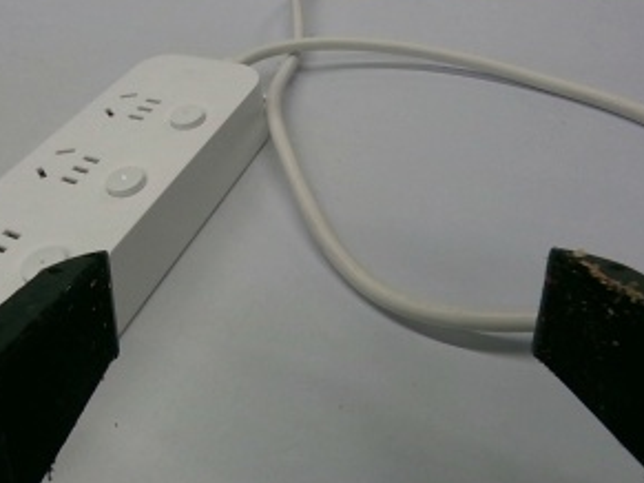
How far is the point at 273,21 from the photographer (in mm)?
321

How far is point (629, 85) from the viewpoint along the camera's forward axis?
0.832 feet

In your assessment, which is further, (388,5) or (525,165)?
(388,5)

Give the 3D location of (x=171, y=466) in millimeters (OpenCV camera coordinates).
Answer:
(-43, 64, 134)

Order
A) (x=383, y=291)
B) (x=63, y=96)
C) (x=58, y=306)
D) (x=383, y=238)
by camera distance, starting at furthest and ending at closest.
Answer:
1. (x=63, y=96)
2. (x=383, y=238)
3. (x=383, y=291)
4. (x=58, y=306)

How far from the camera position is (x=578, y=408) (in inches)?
5.76

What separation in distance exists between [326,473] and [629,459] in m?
0.081

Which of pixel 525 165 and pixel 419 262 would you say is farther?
pixel 525 165

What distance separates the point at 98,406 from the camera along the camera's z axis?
146 millimetres

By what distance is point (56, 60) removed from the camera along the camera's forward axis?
0.297 meters

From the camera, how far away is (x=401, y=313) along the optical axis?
16.6 centimetres

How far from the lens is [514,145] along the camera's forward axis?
8.92 inches

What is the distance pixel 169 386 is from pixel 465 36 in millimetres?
260

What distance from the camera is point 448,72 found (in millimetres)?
269

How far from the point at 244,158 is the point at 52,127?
0.119m

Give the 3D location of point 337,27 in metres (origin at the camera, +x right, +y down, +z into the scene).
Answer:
(0.009, -0.137, 0.309)

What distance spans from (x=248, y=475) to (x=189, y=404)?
0.029 metres

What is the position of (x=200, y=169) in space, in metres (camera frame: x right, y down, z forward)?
(-0.048, -0.028, 0.184)

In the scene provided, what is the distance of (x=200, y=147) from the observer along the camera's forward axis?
0.595 feet

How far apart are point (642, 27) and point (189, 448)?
0.328 metres

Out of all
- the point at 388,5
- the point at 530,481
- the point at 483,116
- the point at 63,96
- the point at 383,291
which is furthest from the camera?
the point at 388,5

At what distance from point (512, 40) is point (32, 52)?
1.013ft
